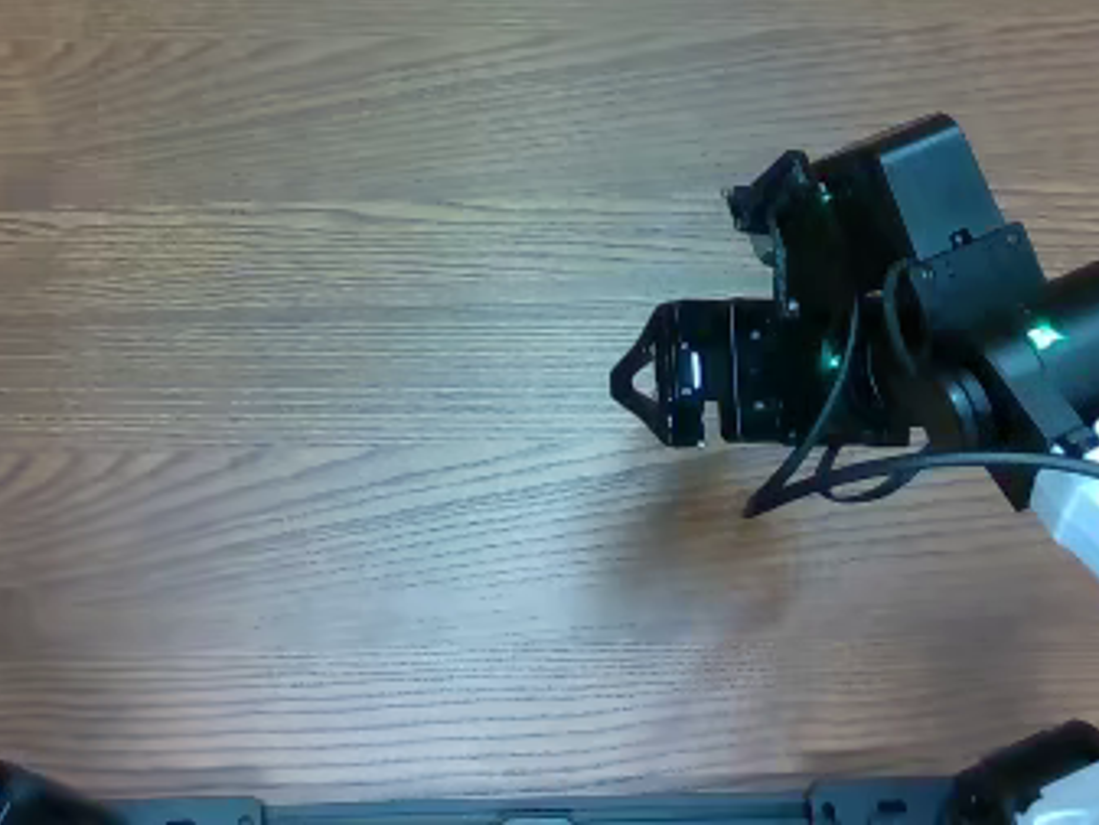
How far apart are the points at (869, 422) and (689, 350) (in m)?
0.09
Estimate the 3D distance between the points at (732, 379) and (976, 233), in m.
0.14
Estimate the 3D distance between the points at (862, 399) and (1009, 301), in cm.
11.0
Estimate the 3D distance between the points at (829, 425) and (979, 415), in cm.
14.0
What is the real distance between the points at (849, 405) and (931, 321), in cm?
8.0
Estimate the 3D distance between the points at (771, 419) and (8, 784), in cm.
39.4
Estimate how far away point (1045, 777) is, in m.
0.68
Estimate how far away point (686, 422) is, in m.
0.68
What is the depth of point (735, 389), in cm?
66.1
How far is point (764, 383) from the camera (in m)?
0.67
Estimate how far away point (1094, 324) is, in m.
0.52
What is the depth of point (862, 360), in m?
0.63
